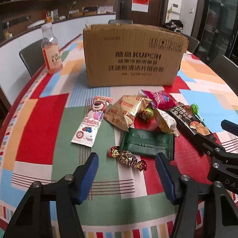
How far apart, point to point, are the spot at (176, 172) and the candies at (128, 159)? 91 millimetres.
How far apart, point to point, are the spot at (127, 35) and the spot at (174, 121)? 191 millimetres.
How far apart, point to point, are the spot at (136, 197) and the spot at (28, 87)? 454 millimetres.
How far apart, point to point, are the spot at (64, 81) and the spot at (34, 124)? 168 millimetres.
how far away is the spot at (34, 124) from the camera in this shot 220 millimetres.
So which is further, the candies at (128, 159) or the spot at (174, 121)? The spot at (174, 121).
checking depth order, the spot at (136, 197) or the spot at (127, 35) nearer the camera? The spot at (136, 197).
